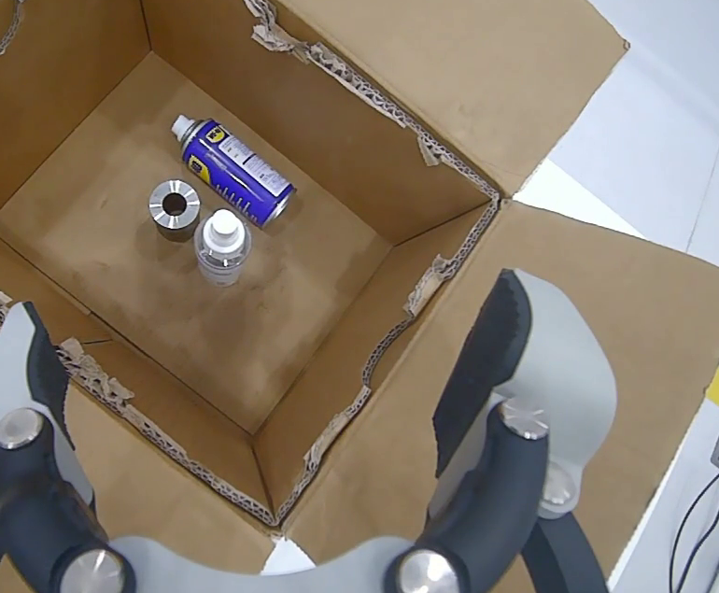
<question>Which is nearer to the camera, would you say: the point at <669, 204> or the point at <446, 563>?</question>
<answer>the point at <446, 563></answer>
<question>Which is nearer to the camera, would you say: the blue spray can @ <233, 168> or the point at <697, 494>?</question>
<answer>the blue spray can @ <233, 168></answer>
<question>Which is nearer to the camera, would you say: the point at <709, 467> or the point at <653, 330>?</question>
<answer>the point at <653, 330></answer>
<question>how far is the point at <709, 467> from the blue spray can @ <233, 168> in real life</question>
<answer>approximately 1.518 m</answer>
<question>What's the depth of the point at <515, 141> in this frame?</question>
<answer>approximately 0.282 m</answer>
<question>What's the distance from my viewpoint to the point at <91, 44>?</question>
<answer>approximately 0.294 m</answer>
